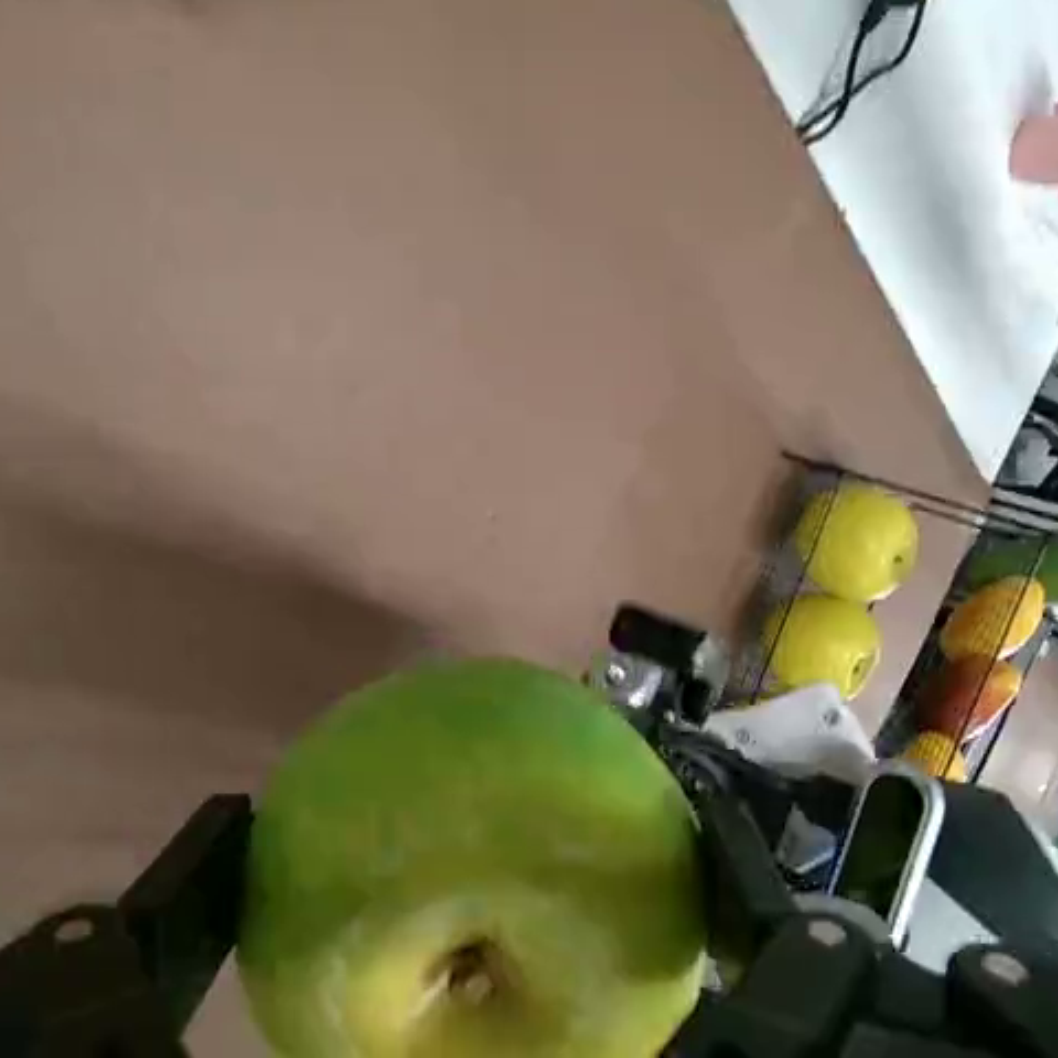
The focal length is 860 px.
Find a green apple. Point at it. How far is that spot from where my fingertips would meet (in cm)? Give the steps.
Where the fingertips would meet: pixel (481, 818), depth ≈ 15.6 cm
Green apple: pixel (474, 858), depth ≈ 12.3 cm
Forward = object depth - fingertip depth = 12.3 - 15.6 = -3.3 cm
Right of the fingertips ≈ 0.1 cm
Down from the fingertips ≈ -0.5 cm
Straight-line distance = √(forward² + right² + down²) = √((-3.3)² + 0.1² + (-0.5)²) = 3.3 cm
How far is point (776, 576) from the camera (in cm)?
86.8
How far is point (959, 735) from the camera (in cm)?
76.8
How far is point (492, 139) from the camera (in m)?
0.490
